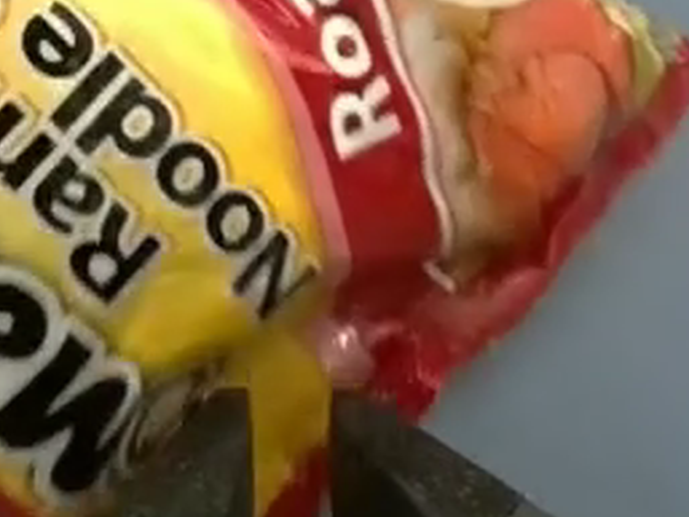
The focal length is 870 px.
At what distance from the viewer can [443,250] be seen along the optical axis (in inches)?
4.29

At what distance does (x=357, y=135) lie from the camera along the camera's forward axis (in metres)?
0.10

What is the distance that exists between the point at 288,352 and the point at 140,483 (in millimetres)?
30

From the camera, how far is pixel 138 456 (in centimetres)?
8.9

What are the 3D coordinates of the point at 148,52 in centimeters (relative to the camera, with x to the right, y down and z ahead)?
(-2.0, -2.1, 8.7)

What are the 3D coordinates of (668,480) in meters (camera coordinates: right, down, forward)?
(0.047, 0.033, 0.135)

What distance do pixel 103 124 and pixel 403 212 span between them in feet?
0.12

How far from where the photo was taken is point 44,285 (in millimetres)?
82

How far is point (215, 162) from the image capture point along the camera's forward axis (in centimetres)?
8.9

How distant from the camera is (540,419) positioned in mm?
132

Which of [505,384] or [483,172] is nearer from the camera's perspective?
[483,172]

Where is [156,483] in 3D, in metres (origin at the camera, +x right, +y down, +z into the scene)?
(-0.017, 0.020, 0.076)

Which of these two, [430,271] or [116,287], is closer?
[116,287]

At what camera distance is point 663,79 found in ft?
0.44

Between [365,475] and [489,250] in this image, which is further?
[489,250]

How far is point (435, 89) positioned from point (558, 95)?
0.063ft

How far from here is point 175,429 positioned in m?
0.09

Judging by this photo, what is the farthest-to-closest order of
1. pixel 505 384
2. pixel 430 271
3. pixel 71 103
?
pixel 505 384 > pixel 430 271 > pixel 71 103

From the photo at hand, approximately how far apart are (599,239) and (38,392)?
9.7 cm

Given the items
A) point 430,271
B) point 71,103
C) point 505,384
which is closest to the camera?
point 71,103

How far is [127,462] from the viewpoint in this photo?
0.09 meters

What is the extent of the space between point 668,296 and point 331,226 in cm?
7.3
